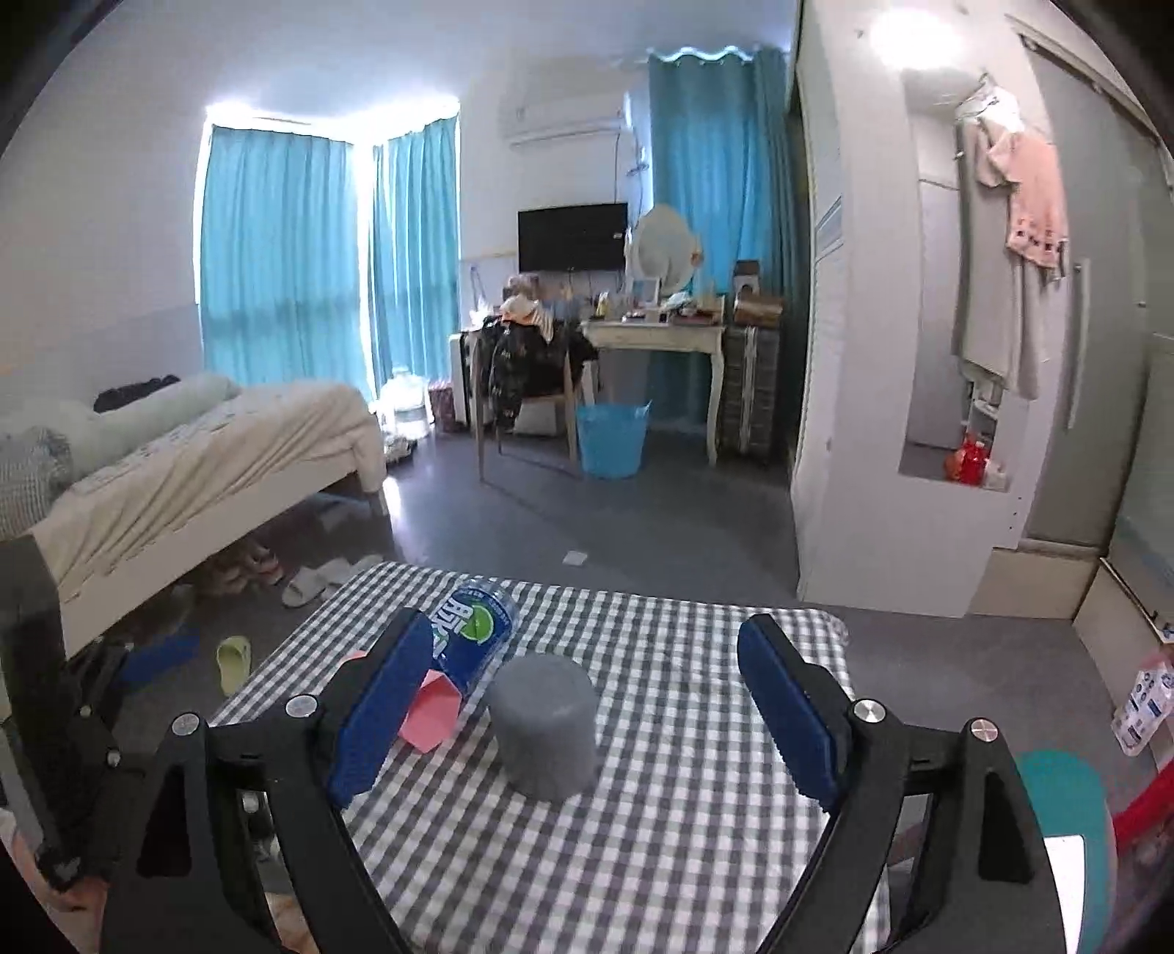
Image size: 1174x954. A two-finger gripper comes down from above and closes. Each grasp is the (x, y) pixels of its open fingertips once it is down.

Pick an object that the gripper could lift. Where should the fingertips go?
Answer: [[477, 721], [611, 707]]

